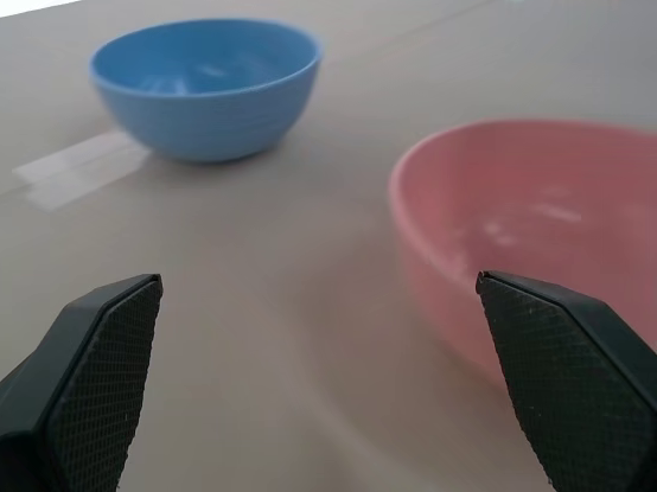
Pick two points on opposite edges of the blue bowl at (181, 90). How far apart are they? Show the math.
Physical size ≈ 11.7 cm
Endpoints: (99, 90), (310, 90)
Size in pixels = 310 − 99 = 211 px
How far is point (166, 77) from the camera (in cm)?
32.3
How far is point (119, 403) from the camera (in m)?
0.08
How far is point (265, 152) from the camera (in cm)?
30.1
